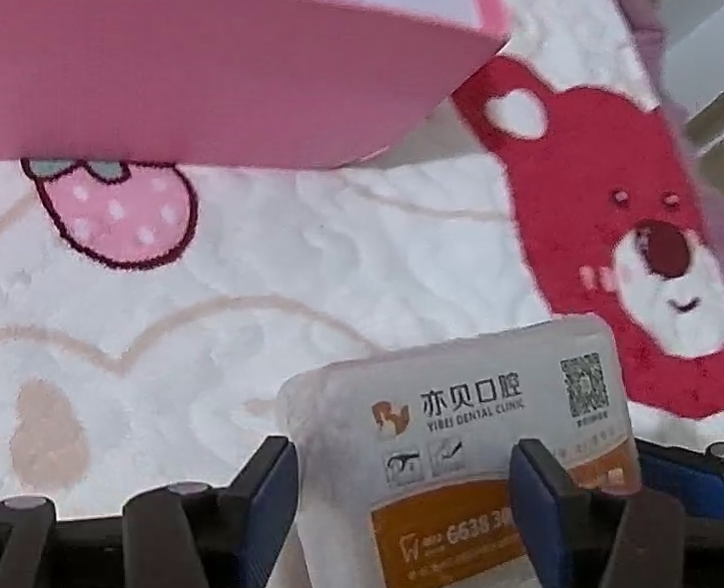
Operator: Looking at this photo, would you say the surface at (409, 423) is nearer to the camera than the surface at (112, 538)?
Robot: no
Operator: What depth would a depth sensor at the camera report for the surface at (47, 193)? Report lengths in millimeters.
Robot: Approximately 263 millimeters.
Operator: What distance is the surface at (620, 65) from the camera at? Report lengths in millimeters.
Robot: I'd say 464 millimeters.
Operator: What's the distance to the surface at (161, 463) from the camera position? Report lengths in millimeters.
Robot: About 247 millimeters from the camera.
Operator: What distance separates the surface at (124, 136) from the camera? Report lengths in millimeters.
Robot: Close to 267 millimeters.
